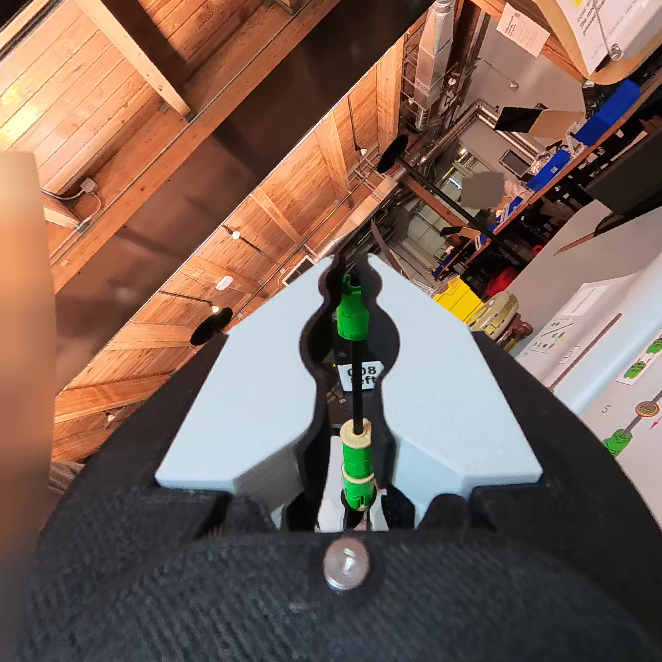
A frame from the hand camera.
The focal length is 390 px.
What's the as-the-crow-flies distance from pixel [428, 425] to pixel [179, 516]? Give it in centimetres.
The distance is about 4.3 centimetres.
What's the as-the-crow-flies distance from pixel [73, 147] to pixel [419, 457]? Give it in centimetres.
The distance is about 371.5 centimetres.
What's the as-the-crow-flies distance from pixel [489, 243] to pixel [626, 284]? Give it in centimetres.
The distance is about 433.7 centimetres.
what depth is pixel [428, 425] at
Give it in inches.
Approximately 2.9 inches.
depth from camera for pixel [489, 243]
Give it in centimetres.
It's roughly 425.3 centimetres from the lens.
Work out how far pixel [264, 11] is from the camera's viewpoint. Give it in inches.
Roughly 120.5 inches from the viewpoint.
